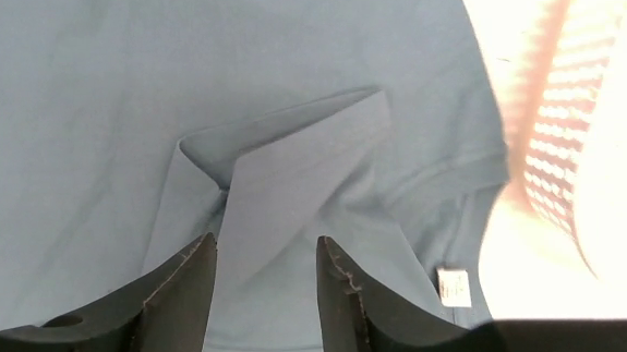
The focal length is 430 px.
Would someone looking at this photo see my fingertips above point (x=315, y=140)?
no

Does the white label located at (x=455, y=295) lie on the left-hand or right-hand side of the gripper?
right

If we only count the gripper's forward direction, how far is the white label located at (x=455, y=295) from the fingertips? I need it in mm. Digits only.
64

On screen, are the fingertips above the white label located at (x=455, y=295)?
yes

